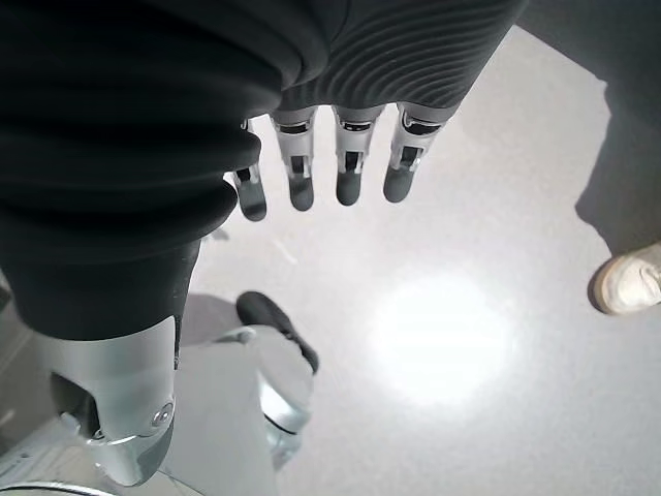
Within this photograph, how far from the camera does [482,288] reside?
23.48 inches

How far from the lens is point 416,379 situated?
58.9 cm

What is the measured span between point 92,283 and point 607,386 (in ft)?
2.585

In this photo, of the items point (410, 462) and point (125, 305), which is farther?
point (410, 462)

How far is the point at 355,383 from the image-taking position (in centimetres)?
59.4

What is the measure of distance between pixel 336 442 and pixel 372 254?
356 millimetres

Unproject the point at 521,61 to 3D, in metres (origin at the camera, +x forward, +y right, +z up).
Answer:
(0.628, 0.390, 0.383)

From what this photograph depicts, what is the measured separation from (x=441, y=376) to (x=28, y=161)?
0.646 m

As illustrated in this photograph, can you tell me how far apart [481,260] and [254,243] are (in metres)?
0.441

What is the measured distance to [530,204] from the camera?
0.605m

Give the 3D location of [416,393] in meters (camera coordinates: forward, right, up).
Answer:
(0.587, 0.167, -0.261)

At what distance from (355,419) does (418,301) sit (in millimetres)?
248

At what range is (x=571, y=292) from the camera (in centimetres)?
58.8

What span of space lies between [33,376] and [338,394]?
0.596 metres

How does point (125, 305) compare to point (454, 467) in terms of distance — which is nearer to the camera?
point (125, 305)

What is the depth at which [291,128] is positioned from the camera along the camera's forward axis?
0.133 meters

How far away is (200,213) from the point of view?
0.232ft

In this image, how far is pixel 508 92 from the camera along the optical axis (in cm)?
62.5

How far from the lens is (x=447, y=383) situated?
58.6cm

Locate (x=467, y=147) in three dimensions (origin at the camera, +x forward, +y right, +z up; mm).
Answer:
(621, 277, 207)
